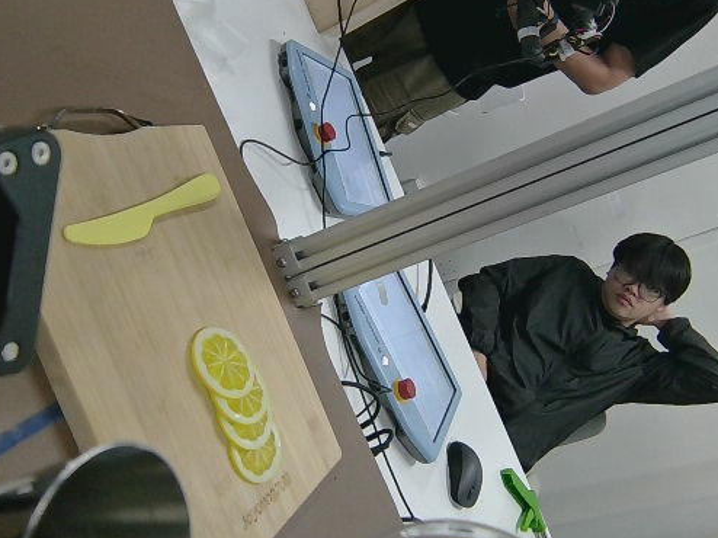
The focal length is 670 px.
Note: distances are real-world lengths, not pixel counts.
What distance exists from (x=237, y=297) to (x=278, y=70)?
582mm

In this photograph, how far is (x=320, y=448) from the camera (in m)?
0.60

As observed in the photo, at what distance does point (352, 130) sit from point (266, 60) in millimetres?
194

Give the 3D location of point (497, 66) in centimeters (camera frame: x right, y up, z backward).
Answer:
(32.0, 46.8, -152.8)

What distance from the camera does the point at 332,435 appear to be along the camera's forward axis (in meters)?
0.62

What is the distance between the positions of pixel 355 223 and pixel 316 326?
124 millimetres

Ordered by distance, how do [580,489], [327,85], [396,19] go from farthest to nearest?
[580,489] → [396,19] → [327,85]

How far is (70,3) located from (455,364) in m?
0.93

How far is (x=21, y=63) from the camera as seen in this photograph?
47.2cm

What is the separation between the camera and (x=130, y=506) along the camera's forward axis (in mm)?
150

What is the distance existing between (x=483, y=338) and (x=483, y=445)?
488 mm

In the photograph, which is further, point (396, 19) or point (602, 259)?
point (602, 259)

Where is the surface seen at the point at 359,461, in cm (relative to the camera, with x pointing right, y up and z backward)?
(0.1, -19.2, -67.7)

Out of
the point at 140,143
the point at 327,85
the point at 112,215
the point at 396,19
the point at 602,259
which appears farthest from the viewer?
the point at 602,259

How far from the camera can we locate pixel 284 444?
1.821ft

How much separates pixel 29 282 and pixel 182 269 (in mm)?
362

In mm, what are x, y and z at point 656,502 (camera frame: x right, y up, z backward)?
(1140, -895, -2570)

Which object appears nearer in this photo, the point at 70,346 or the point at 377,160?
the point at 70,346

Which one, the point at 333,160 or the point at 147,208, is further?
the point at 333,160

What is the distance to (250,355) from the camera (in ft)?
1.82

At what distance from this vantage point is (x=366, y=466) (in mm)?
684

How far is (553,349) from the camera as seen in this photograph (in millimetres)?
1768

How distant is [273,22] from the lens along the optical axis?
42.71 inches
